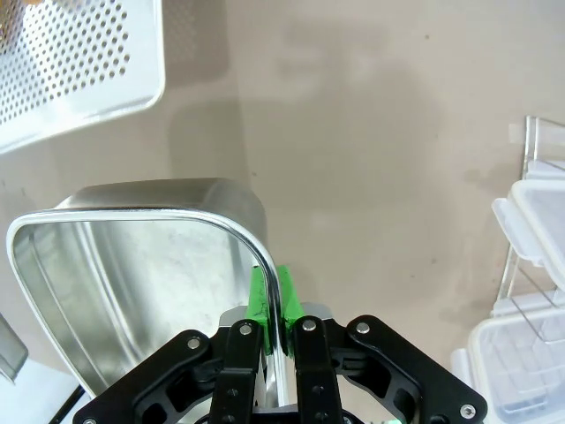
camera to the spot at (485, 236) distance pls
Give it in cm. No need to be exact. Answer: 28 centimetres
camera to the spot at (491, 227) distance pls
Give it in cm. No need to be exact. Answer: 27 centimetres
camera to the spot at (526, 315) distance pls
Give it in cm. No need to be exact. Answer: 27 centimetres
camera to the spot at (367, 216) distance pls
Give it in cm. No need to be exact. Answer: 29 centimetres
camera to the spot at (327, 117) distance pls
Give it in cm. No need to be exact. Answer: 26 centimetres
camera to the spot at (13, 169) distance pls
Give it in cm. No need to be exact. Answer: 35 centimetres
